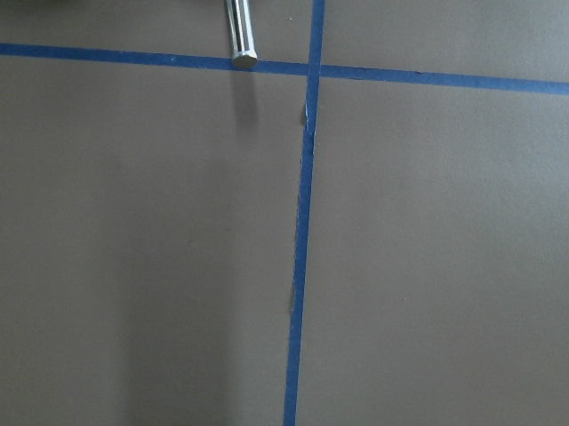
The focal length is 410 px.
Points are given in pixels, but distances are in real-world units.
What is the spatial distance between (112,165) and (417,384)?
0.32 m

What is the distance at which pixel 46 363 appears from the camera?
1.120 feet

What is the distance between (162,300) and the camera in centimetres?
34.4

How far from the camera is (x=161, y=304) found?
0.34 metres

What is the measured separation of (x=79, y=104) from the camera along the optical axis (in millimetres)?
345

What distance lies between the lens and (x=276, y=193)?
1.137 ft

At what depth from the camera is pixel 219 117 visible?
1.137 feet

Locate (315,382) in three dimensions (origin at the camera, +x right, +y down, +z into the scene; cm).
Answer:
(2.5, 14.3, 34.5)

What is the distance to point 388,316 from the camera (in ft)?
1.14

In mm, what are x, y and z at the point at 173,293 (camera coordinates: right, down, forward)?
(-94, 68, 344)

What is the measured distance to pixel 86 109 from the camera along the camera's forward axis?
1.131ft

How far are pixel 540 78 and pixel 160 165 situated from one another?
33.4 cm

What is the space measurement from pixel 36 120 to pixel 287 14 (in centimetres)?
22.9

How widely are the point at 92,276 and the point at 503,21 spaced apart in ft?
1.35

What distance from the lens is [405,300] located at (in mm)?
347

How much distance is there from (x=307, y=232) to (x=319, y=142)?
0.254ft

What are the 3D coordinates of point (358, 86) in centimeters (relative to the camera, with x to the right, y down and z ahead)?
(6.2, -10.6, 34.9)

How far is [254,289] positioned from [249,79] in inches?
7.00
